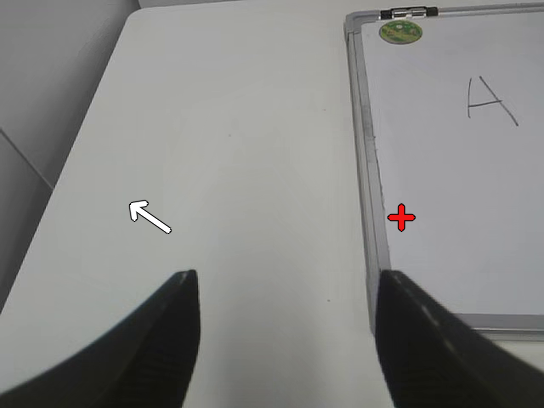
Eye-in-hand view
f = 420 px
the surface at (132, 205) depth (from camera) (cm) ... 44.5
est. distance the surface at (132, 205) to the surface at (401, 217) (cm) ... 27.6
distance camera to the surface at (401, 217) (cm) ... 39.9
